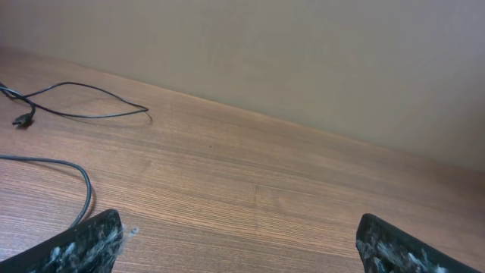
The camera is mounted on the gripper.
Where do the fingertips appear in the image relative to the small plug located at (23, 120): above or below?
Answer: Below.
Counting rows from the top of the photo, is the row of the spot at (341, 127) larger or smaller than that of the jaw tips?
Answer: Smaller.
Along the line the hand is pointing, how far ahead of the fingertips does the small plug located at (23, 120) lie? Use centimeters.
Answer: Approximately 25.8 cm.
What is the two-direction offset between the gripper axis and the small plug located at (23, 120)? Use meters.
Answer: 0.321 m to the left and 0.063 m down.
